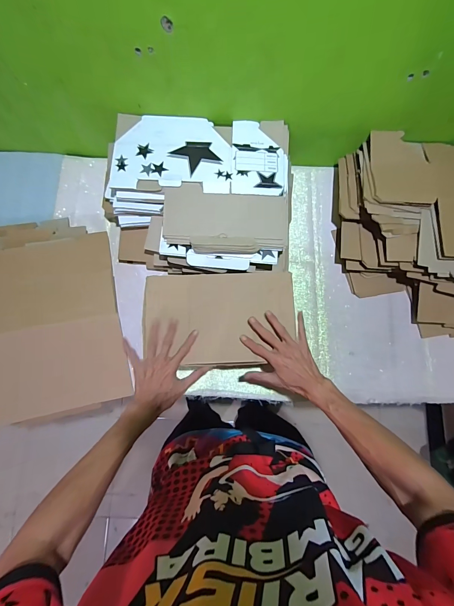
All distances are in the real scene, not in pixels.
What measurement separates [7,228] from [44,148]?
0.895ft

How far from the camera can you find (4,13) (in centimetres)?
49.4

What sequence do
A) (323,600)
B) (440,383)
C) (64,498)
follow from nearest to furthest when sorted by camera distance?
(323,600)
(64,498)
(440,383)

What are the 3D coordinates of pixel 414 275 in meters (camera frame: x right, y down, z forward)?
(0.435, -0.065, 0.690)

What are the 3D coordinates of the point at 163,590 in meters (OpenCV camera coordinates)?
(-0.050, 0.225, 0.238)

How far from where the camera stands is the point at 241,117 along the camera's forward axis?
2.252 ft

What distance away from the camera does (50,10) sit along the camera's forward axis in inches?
19.04

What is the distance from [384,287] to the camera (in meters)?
0.756

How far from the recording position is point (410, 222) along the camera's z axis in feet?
2.215

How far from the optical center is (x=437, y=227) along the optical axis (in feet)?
2.153

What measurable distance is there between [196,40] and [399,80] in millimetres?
396

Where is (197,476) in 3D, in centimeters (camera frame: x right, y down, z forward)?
(-4.1, 24.6, 43.0)

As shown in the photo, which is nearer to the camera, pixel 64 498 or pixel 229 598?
pixel 229 598

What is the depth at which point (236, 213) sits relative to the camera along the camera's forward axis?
656mm

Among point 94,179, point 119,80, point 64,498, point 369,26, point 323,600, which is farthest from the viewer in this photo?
point 94,179

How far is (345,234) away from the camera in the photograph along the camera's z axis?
0.731 meters

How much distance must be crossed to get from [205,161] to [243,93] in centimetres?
15.5

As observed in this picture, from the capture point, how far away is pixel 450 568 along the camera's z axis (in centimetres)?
27.7

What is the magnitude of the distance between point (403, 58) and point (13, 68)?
75.3 centimetres

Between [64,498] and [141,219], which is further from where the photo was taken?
[141,219]

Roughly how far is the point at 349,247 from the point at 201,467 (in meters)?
0.576

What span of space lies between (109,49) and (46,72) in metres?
0.163

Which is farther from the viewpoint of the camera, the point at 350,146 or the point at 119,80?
the point at 350,146
